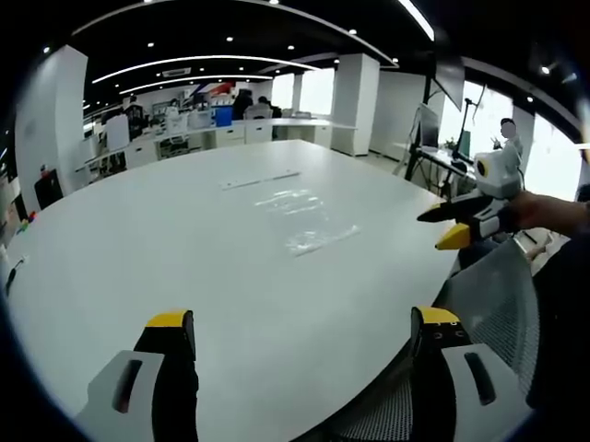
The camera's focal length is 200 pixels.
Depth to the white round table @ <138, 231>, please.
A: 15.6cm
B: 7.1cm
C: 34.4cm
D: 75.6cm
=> C: 34.4cm
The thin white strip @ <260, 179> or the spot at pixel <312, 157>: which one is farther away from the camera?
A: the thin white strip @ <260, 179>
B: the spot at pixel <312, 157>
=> B: the spot at pixel <312, 157>
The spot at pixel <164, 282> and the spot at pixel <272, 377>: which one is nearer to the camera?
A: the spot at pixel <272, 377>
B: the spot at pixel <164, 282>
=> A: the spot at pixel <272, 377>
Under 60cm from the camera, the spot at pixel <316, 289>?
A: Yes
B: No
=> A: Yes
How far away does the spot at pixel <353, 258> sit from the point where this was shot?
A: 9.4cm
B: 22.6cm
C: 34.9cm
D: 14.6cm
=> C: 34.9cm
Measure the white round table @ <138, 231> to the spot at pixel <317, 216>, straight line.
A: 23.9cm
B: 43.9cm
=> B: 43.9cm
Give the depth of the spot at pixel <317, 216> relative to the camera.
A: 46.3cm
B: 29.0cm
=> A: 46.3cm
